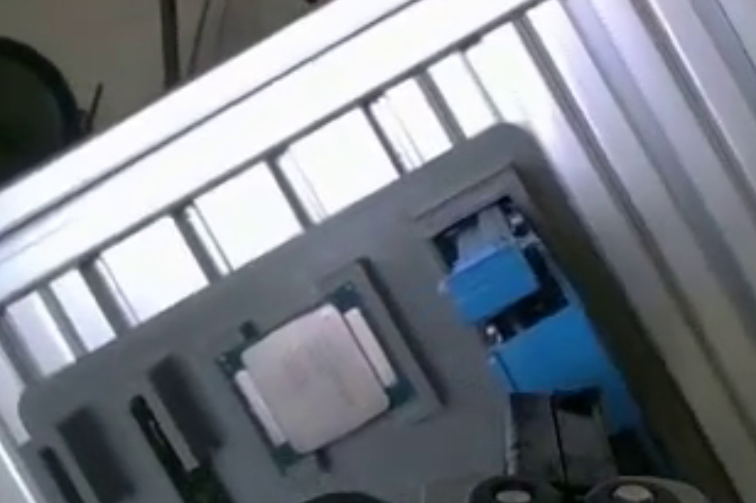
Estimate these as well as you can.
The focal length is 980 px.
1. Does the small square silver chip measure less than 8 cm from side to side?
yes
2. Identify whichever of the small square silver chip and the disk lies farther from the camera. Answer in a sentence.
I think the small square silver chip.
3. What's the straight distance from the small square silver chip at pixel (315, 379) over to the disk at pixel (514, 307)? Tell me briefly.
Estimated: 15.6 cm.
